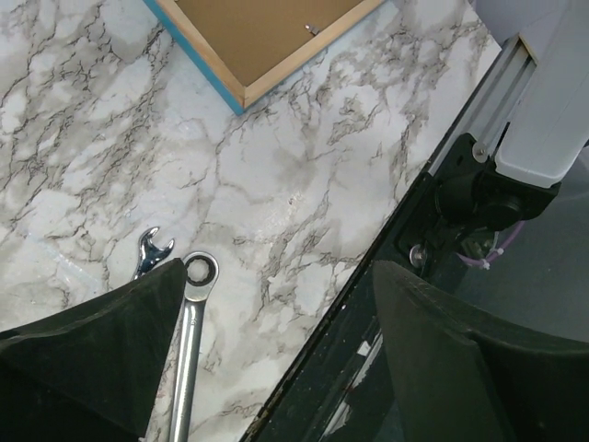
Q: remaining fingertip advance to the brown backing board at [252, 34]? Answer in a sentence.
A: In the pointing direction, the distance still to close between the jaws and the brown backing board at [252, 34] is 298 millimeters.
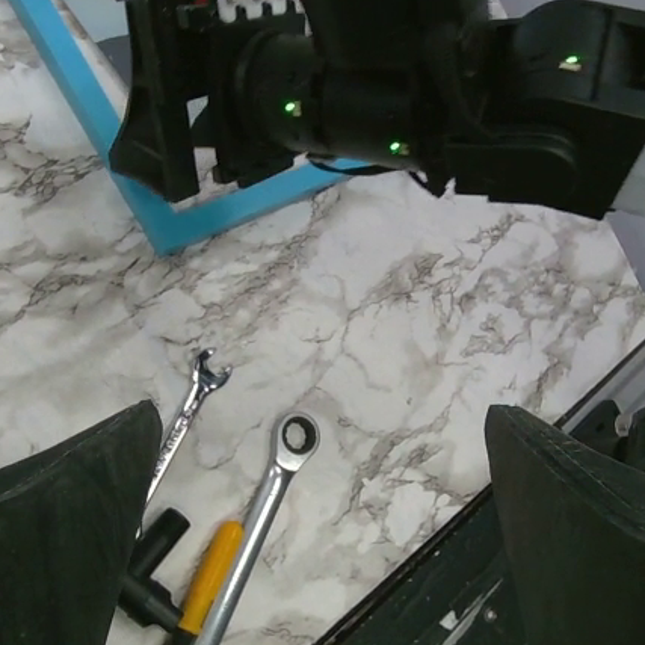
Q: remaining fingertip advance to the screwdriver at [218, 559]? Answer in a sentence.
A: In the pointing direction, the distance still to close between the jaws and the screwdriver at [218, 559] is 61 millimeters.
